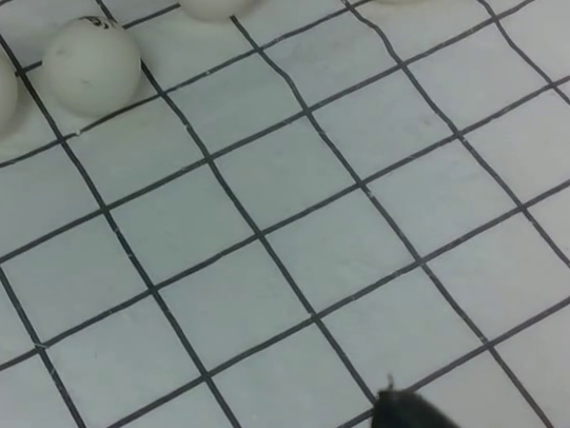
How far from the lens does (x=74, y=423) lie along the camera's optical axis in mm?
326

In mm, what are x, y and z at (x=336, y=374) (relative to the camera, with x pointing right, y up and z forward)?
(18, -58, 348)

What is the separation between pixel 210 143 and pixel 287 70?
0.164 ft

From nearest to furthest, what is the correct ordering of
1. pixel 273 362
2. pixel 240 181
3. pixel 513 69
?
1. pixel 273 362
2. pixel 240 181
3. pixel 513 69

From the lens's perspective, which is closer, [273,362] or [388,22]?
[273,362]

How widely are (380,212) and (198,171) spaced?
7.3cm

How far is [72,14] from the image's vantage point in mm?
413

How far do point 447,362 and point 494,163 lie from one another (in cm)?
8.9

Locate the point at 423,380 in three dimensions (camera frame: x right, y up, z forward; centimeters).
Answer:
(4.9, -6.0, 35.1)

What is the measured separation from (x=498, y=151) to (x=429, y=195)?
37mm

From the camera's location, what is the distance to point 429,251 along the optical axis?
37.6 centimetres

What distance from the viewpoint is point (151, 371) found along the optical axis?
0.339 meters

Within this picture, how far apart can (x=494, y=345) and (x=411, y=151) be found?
0.281 feet

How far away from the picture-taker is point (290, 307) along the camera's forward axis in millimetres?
358

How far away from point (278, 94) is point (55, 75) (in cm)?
9.4

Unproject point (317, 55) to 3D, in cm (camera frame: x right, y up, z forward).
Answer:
(1.4, 6.8, 41.5)

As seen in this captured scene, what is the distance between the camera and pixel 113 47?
1.201ft

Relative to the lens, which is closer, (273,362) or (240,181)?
(273,362)

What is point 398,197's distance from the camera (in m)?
0.386

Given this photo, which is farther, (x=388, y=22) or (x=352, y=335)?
(x=388, y=22)

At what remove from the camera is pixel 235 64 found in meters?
0.409

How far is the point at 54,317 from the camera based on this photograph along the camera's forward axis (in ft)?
1.130

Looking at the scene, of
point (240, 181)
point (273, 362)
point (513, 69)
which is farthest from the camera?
point (513, 69)
